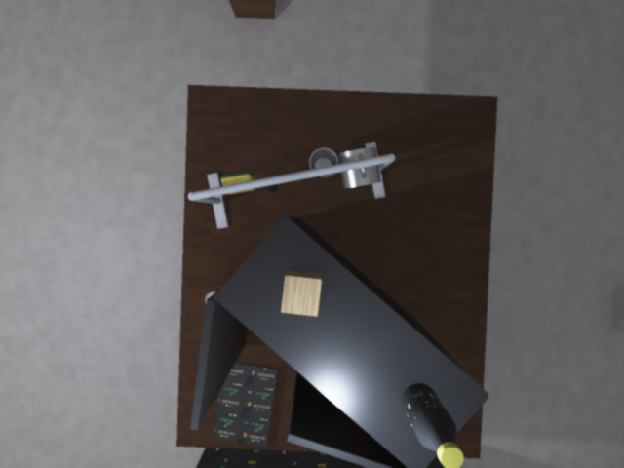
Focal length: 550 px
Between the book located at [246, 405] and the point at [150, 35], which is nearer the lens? The book located at [246, 405].
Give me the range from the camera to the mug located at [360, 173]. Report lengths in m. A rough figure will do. About 1.3m.
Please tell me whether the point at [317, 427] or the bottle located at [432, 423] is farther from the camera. The point at [317, 427].
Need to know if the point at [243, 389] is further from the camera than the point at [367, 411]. Yes.
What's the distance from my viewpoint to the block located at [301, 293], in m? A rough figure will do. About 0.9m.
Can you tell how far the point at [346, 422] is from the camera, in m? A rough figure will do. About 1.1m.
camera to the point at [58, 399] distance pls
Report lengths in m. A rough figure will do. About 2.4m.
